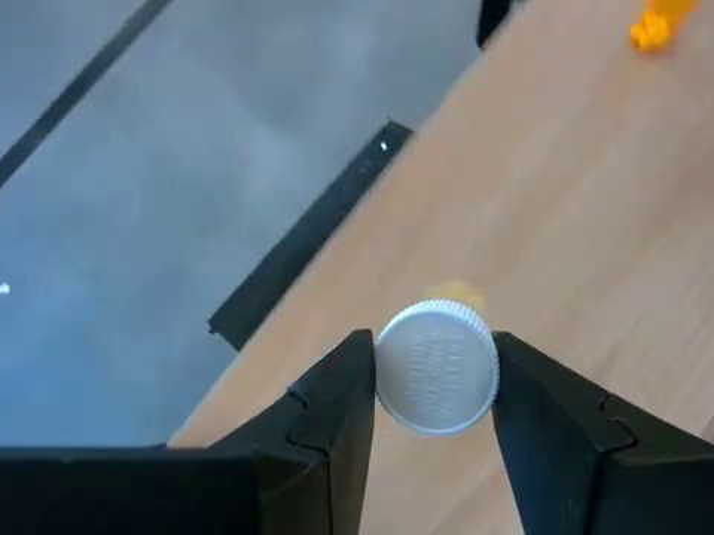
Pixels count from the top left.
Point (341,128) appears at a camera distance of 131.5 cm.
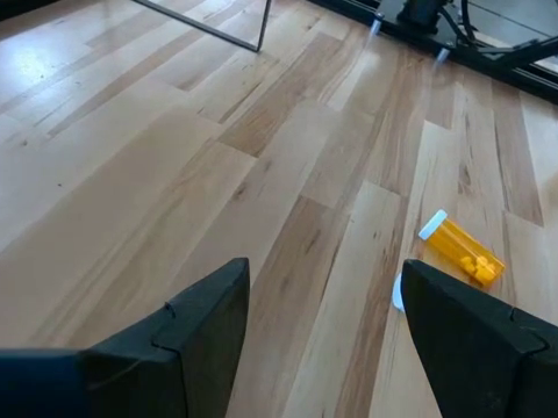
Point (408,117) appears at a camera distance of 41.2 cm.
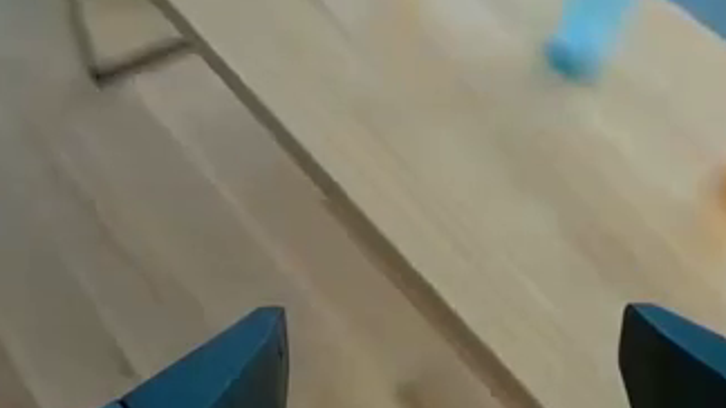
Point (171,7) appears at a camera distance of 29.9 cm.
